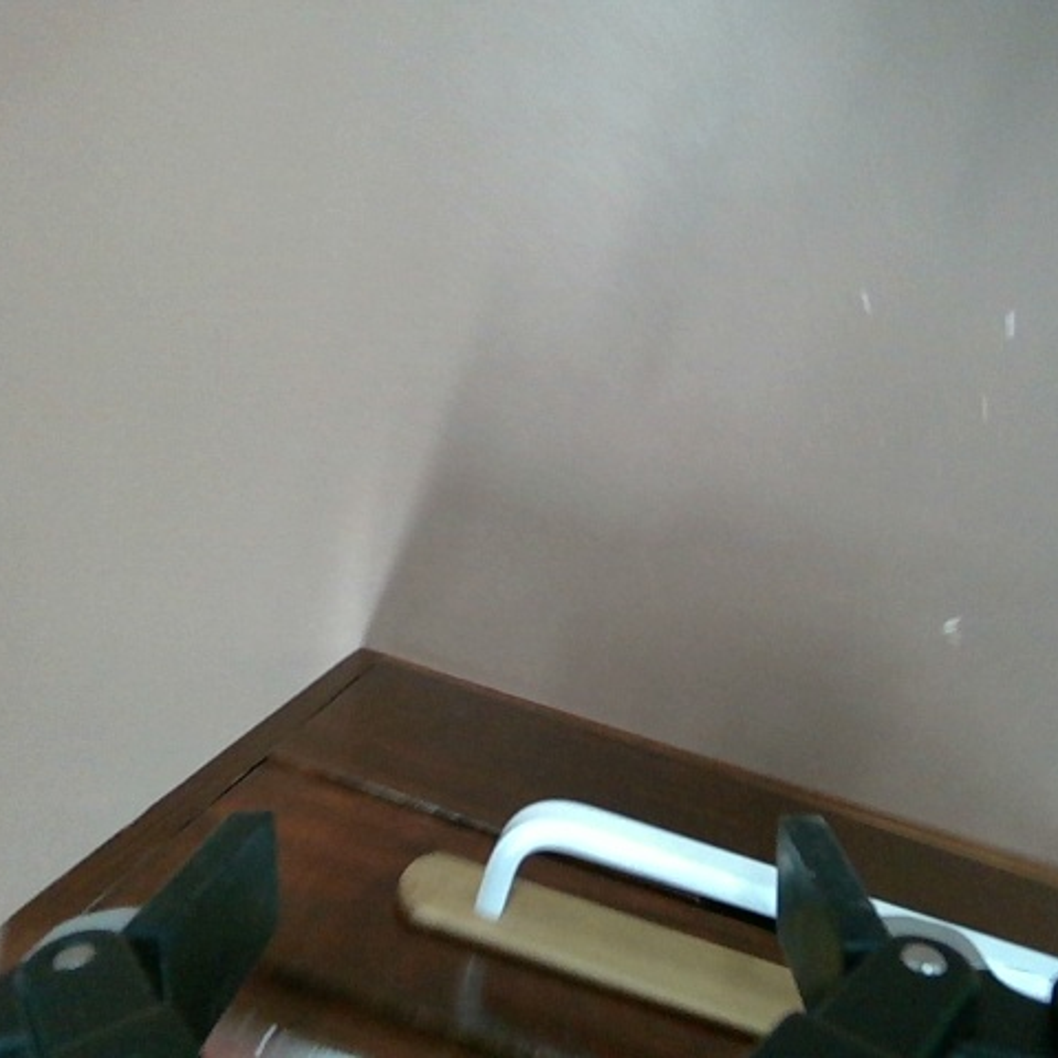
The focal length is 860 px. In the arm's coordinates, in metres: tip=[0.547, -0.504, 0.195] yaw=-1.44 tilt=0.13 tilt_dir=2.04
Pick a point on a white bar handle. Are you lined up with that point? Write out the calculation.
White bar handle: at (629, 847)
Going straight down, the gripper lands at: (617, 621)
Offset right in the picture ≈ 0.016 m
Offset up in the picture ≈ -0.021 m
Picture right, in the arm's axes = (cos(yaw), sin(yaw)) = (cos(-1.44), sin(-1.44)) = (0.130, -0.991)
Picture up, in the arm's axes = (-sin(yaw), cos(yaw)) = (0.991, 0.130)
Move = offset right · picture right + offset up · picture up = 0.016 · (0.130, -0.991) + (-0.021) · (0.991, 0.130) = (-0.019, -0.019) m
New position = tip + move = (0.547, -0.504) + (-0.019, -0.019) = (0.528, -0.523) m
Length of the move = √((-0.019)² + (-0.019)²) = 0.027 m
Lined up (within 0.02 m)? 0.027 ≥ 0.02, so no
